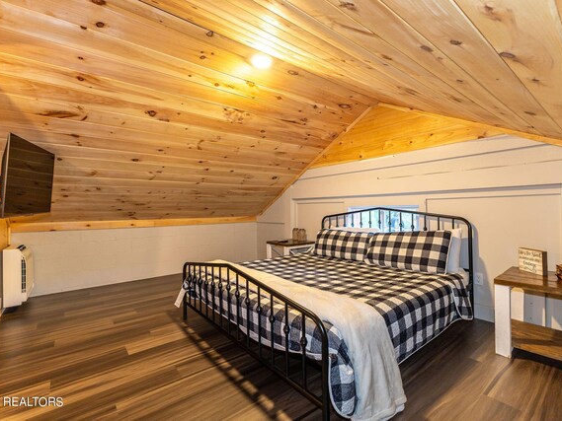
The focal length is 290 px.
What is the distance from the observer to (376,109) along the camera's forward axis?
363cm

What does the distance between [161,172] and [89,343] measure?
74.3 inches

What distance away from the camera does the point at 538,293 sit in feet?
7.81

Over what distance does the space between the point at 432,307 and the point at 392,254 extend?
826 millimetres

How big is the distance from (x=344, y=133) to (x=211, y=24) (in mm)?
2494

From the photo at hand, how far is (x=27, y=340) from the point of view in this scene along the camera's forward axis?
2.62 meters

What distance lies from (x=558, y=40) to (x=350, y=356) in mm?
1400

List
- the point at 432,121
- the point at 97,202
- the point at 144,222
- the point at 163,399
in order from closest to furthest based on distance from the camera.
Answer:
the point at 163,399 < the point at 432,121 < the point at 97,202 < the point at 144,222

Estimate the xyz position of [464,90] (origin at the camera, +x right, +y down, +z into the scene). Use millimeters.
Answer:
(882, -578, 1373)

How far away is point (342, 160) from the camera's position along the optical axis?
13.3 feet

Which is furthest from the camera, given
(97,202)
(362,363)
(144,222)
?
(144,222)

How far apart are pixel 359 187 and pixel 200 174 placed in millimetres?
2065

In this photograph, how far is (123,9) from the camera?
178 centimetres

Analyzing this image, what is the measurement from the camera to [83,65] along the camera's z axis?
2.08 m

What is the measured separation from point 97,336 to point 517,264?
151 inches

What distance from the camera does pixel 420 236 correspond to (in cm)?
277

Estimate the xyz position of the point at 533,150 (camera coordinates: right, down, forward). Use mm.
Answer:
(2143, -510, 2404)

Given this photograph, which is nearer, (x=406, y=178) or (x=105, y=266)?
(x=406, y=178)

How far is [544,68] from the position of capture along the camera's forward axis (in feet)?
2.75

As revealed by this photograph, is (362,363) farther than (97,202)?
No

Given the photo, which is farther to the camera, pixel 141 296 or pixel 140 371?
pixel 141 296

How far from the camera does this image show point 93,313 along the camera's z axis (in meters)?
3.30

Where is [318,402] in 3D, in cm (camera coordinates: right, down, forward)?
(19, 98, 148)
